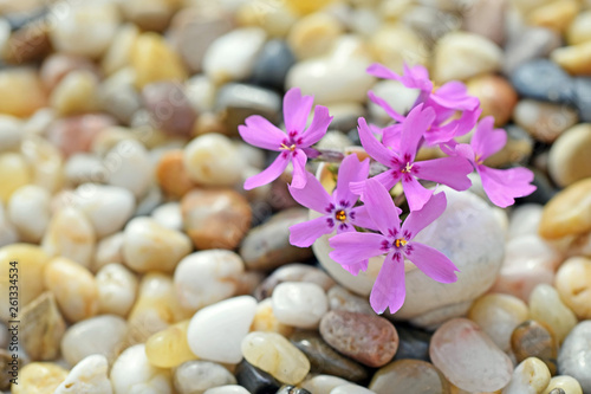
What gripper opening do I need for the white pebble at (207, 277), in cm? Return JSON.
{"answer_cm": 1.0}
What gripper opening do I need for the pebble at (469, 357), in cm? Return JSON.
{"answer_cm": 1.0}
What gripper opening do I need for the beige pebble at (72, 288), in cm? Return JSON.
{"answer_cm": 0.8}
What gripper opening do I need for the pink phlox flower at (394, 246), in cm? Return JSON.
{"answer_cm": 2.0}
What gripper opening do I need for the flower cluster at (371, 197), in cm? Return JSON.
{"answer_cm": 4.5}
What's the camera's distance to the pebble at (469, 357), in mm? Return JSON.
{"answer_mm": 168}
